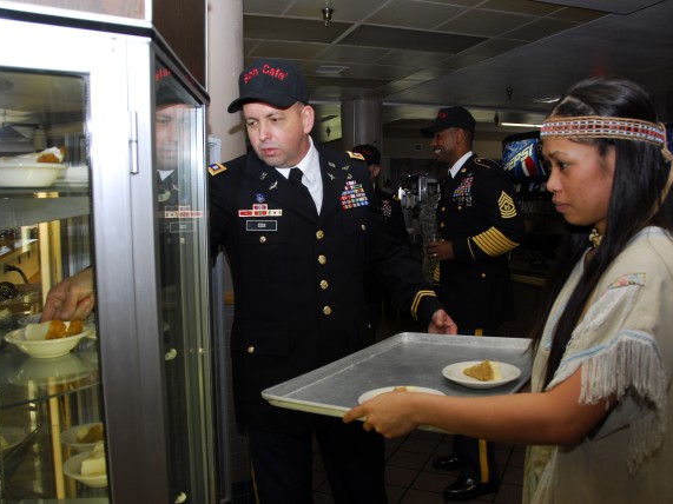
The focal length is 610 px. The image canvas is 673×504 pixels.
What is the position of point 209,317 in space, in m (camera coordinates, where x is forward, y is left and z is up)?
(1.43, 0.30, -0.15)

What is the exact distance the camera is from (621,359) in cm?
95

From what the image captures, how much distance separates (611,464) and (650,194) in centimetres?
48

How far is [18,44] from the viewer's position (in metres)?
0.88

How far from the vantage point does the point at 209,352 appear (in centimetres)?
140

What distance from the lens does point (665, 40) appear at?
6444mm

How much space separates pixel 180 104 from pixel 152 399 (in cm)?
63

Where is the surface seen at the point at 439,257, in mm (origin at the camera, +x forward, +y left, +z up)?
(2984, -504, -26)

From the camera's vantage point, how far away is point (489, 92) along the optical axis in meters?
9.30

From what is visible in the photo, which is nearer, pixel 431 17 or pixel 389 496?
pixel 389 496

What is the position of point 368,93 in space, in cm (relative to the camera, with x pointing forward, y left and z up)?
(917, -48, 239)

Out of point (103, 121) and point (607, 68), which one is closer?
point (103, 121)

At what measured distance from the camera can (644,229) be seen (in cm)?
105

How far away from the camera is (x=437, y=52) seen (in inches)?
270

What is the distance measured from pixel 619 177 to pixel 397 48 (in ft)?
19.6

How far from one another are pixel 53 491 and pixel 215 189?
912mm

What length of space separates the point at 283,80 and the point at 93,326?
0.92 metres

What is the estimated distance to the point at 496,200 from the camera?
2909mm

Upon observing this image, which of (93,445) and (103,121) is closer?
(103,121)

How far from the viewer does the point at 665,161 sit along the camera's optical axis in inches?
42.0

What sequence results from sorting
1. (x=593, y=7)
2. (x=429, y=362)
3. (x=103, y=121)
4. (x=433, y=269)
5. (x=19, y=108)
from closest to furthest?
1. (x=103, y=121)
2. (x=19, y=108)
3. (x=429, y=362)
4. (x=433, y=269)
5. (x=593, y=7)

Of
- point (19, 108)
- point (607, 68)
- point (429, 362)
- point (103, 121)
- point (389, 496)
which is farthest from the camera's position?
point (607, 68)

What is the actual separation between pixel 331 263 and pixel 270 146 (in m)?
0.39
